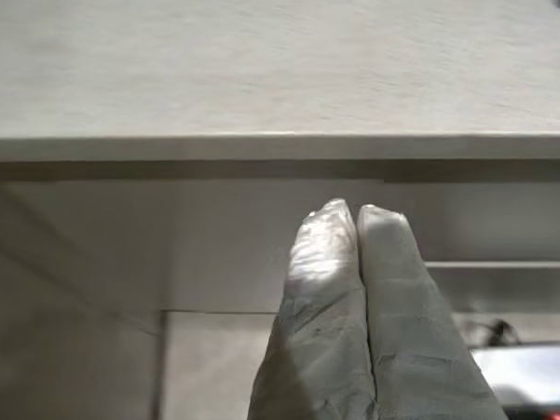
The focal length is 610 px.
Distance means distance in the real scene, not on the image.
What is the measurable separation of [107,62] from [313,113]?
5.95 inches

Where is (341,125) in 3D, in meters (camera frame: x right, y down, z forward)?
(0.041, -0.057, 0.418)

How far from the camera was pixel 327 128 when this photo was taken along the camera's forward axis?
0.418 m

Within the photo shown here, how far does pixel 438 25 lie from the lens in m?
0.440

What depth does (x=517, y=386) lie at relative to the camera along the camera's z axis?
0.917 metres

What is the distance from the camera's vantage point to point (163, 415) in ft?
3.787

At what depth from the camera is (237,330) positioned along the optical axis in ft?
3.956

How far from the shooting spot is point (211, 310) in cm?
119.3

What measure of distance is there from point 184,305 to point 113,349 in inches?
9.48

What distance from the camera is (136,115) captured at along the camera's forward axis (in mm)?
431

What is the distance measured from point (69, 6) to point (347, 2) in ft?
0.661

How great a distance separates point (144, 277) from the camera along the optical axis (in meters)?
0.930

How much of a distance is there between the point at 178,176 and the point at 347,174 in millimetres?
139

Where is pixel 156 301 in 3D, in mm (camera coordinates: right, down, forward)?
(-229, 169, 1114)

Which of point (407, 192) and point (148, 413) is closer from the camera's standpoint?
point (407, 192)

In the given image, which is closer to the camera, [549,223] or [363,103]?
[363,103]

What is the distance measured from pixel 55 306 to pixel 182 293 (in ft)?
1.123

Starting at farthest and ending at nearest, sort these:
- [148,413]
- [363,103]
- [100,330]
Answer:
[148,413] > [100,330] > [363,103]

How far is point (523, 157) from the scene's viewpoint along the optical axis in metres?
0.434

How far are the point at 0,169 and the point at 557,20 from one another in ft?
1.453

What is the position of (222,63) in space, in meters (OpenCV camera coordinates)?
(-0.041, -0.102, 0.438)

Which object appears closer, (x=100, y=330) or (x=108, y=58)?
(x=108, y=58)

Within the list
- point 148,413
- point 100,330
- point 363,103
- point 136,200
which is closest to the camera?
point 363,103
